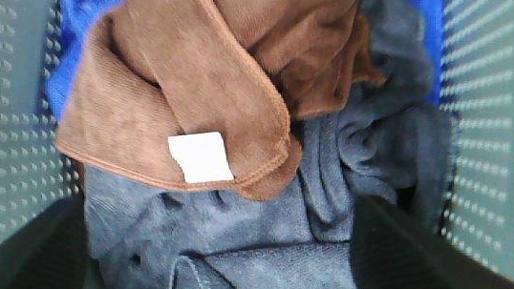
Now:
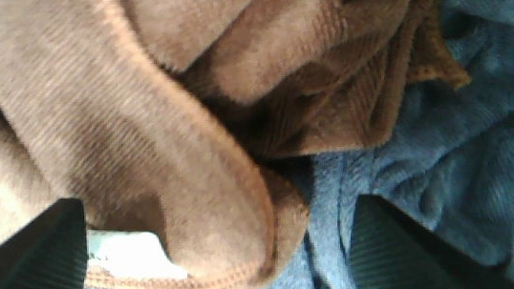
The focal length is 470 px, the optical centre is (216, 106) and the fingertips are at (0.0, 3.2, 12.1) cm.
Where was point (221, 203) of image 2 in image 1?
[259, 121]
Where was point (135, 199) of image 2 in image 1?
[212, 121]
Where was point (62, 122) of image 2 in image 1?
[184, 72]
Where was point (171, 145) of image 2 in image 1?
[238, 85]
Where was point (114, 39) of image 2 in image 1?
[218, 30]
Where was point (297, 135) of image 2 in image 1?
[296, 103]
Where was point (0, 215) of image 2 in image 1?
[132, 134]
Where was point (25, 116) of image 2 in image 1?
[165, 70]
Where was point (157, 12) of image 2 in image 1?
[237, 20]
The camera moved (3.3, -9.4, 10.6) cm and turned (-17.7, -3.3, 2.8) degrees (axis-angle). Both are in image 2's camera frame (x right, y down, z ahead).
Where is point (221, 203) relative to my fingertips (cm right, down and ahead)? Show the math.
Match in image 1: (259, 121)
Lens distortion: small
Without the rotation = (259, 121) rotated by (17.7, 3.3, -2.8) degrees = (286, -31)
Shift in y = -31 - 203 = -234 px
Pixels from centre = -31 - 106 = -137 px
Depth = (focal length * move down - pixels from centre * move ahead) / shift = (470 * (-9.4) - (-137) * 10.6) / (-234) = (-4418 - (-1452.2)) / (-234) = -2965.8 / (-234) = 12.7 cm
Right of the camera = (x - centre x) * depth / focal length = (221 - 216) * 12.7 / 470 = 0.1 cm
Down from the camera = (y - centre y) * depth / focal length = (203 - 106) * 12.7 / 470 = 2.6 cm
From the fingertips = (right, down, depth) - fingertips = (0.1, 2.6, 12.7) - (0.0, 3.2, 12.1) = (0.1, -0.6, 0.6) cm
Between the fingers? maybe
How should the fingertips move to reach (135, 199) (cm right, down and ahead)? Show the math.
Match in image 1: (212, 121)
Lens distortion: small
Without the rotation = (212, 121) rotated by (17.7, 3.3, -2.8) degrees = (237, -28)
Shift in y = -28 - 199 = -227 px
Pixels from centre = -28 - 106 = -134 px
Depth = (focal length * move down - pixels from centre * move ahead) / shift = (470 * (-9.4) - (-134) * 10.6) / (-227) = (-4418 - (-1420.4)) / (-227) = -2997.6 / (-227) = 13.2 cm
Right of the camera = (x - centre x) * depth / focal length = (135 - 216) * 13.2 / 470 = -2.3 cm
Down from the camera = (y - centre y) * depth / focal length = (199 - 106) * 13.2 / 470 = 2.6 cm
From the fingertips = (right, down, depth) - fingertips = (-2.3, 2.6, 13.2) - (0.0, 3.2, 12.1) = (-2.3, -0.6, 1.1) cm
Between the fingers? maybe
